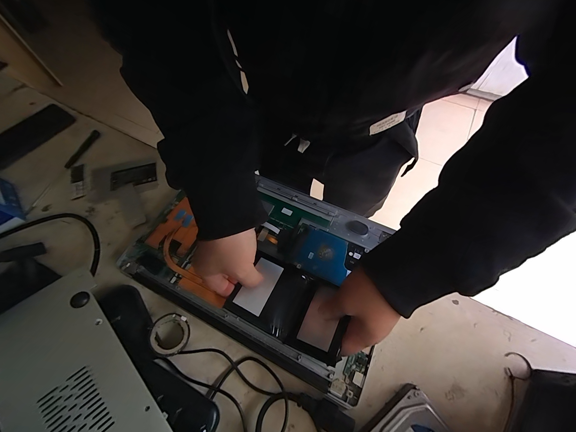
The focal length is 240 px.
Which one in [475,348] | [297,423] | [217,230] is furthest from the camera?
[475,348]

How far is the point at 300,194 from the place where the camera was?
39.7 centimetres

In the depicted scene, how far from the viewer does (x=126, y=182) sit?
41.8 cm

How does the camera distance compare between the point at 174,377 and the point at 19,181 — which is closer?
the point at 174,377

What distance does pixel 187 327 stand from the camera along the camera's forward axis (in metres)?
0.303

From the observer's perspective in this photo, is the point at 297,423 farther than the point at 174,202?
No

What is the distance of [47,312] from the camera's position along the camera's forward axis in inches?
9.98

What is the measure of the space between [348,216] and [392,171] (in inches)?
8.16

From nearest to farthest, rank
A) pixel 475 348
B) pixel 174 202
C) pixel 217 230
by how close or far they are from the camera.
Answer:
pixel 217 230
pixel 475 348
pixel 174 202

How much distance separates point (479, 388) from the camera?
28.0 cm

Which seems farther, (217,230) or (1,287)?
(1,287)

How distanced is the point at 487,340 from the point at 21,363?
0.504m

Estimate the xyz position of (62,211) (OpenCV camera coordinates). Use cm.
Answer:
(-36.6, -0.8, 39.4)

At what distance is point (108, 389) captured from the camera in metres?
0.230

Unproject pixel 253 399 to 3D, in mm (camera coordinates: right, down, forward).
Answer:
(-39, 209, 278)

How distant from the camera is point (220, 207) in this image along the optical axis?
8.99 inches

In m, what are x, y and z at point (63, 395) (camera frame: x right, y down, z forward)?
(-0.204, 0.164, 0.222)

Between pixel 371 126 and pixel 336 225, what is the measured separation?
0.151 metres

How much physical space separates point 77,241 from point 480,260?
0.504 meters

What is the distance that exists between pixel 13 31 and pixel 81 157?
5.936 ft

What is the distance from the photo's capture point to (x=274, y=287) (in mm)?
314

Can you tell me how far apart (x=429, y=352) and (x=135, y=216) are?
0.464 m

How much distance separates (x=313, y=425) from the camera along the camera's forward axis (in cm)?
26.5
